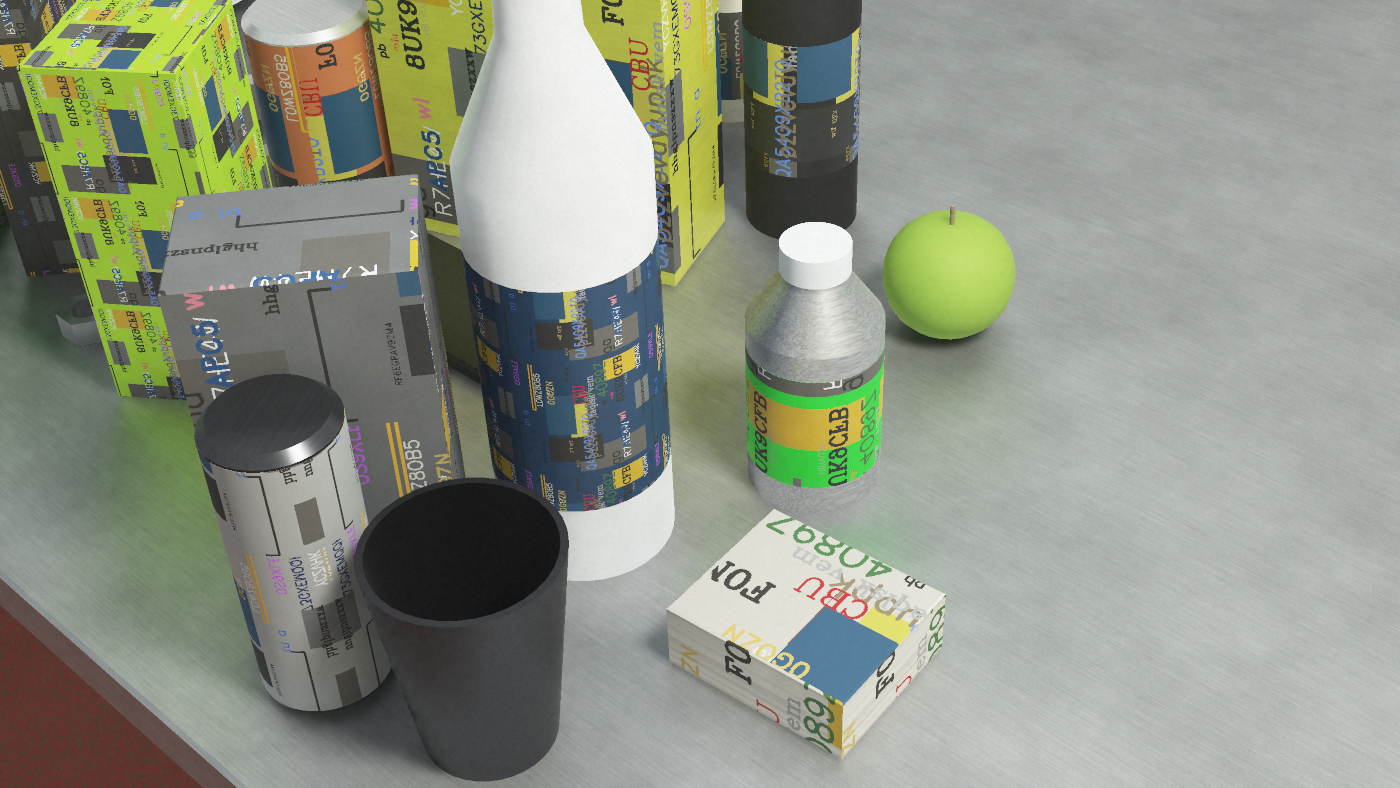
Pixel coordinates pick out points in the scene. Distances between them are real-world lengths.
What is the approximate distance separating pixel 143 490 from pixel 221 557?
6.4 cm

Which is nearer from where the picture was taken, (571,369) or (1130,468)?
(571,369)

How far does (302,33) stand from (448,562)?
337mm

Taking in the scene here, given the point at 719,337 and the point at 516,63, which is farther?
the point at 719,337

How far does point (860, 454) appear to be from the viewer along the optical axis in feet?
2.493

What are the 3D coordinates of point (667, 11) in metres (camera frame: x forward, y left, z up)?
(0.817, 0.015, 0.177)

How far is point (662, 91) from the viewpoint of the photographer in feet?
2.745

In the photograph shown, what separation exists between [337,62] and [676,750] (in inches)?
16.17

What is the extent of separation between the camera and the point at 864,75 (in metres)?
1.073

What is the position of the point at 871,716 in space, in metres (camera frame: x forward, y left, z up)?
(0.674, -0.066, -0.123)

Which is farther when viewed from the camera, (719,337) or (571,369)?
(719,337)

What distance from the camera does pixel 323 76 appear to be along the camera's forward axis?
890 millimetres

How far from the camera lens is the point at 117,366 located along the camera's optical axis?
33.09 inches

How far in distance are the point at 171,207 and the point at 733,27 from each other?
357 mm

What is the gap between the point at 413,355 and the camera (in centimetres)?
65.4

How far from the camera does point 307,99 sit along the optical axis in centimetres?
89.6

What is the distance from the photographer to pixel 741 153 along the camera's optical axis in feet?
3.307

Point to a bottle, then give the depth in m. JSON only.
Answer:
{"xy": [814, 376], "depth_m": 0.724}
